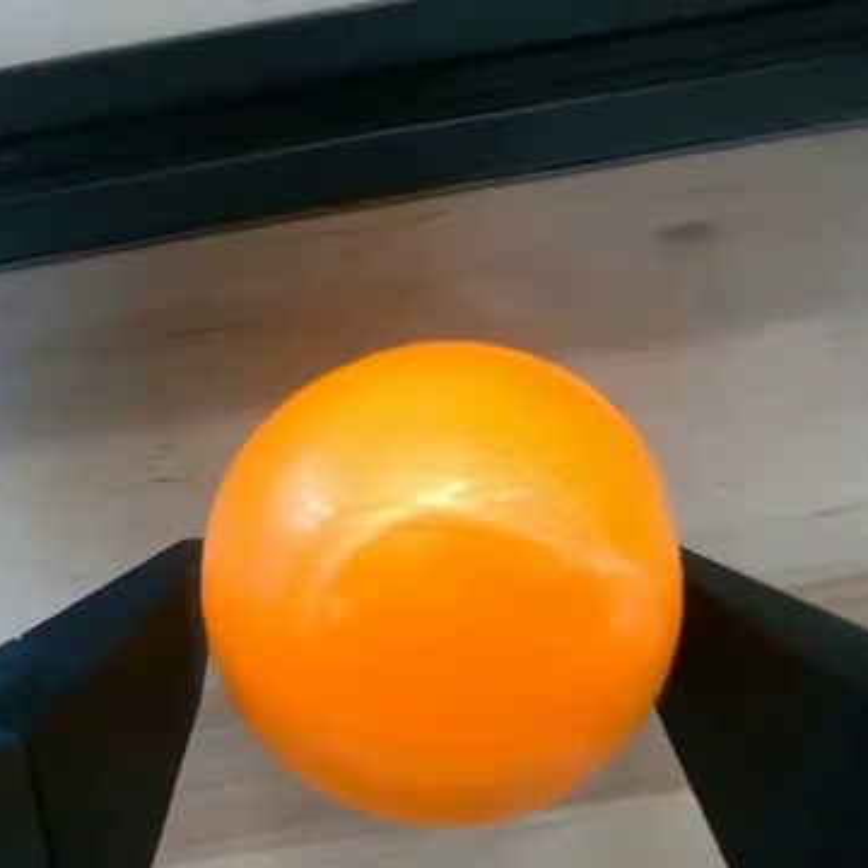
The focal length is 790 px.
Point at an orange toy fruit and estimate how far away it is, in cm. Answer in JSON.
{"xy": [444, 575], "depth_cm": 7.2}
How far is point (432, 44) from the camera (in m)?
0.09
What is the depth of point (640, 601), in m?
0.07
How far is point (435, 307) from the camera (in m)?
0.11
